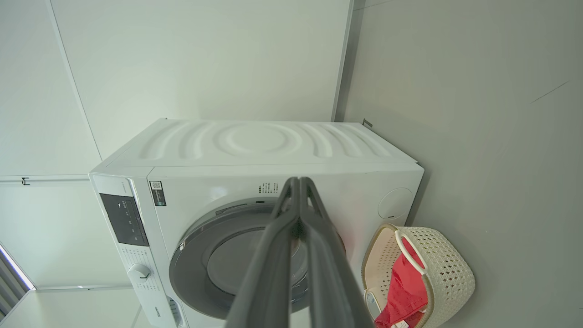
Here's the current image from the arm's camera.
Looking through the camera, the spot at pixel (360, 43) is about 41.2 in away.
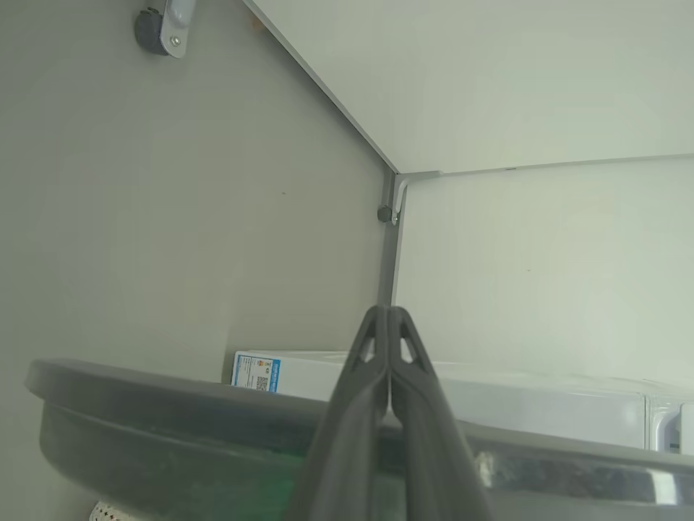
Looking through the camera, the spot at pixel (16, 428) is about 16.2 in away.
